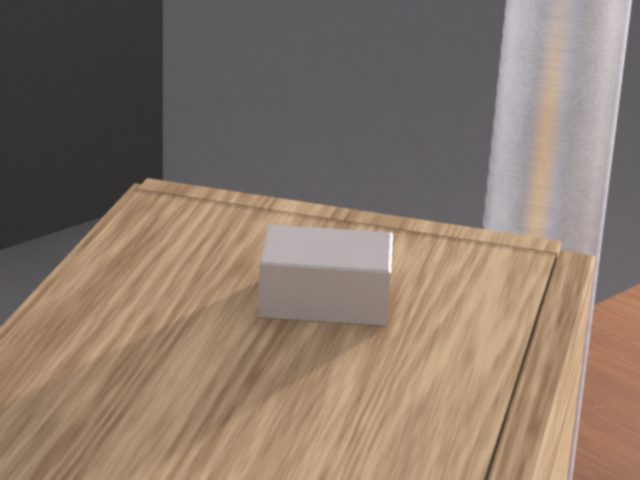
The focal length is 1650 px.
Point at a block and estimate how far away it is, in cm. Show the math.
Pixel: (325, 275)
Edge pixels: (260, 270), (389, 279)
Apparent span = √((389 - 260)² + (279 - 270)²) = 129 px
Actual span ≈ 4.5 cm
Distance from the camera = focal length · actual span / apparent span = 1650 · 4.5 / 129 = 57.6 cm
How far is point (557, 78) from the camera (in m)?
0.918
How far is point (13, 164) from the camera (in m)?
3.736
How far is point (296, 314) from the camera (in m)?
0.582
